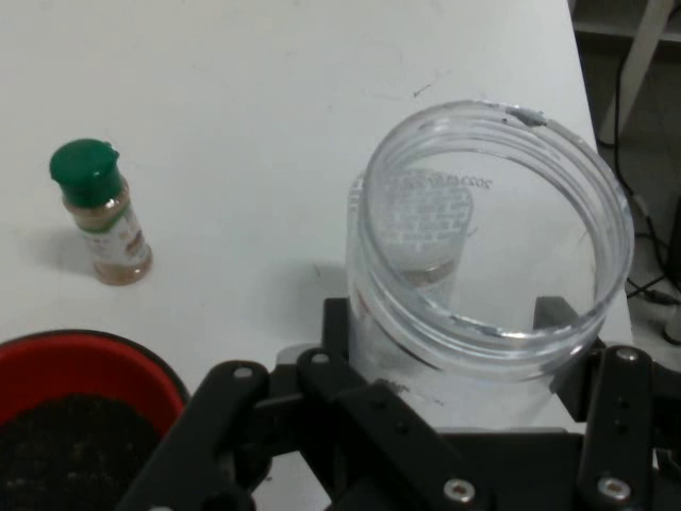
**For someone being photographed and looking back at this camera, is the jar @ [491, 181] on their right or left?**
left

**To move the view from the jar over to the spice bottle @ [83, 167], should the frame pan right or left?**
left

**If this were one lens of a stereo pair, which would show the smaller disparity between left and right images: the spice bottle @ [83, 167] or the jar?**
the spice bottle

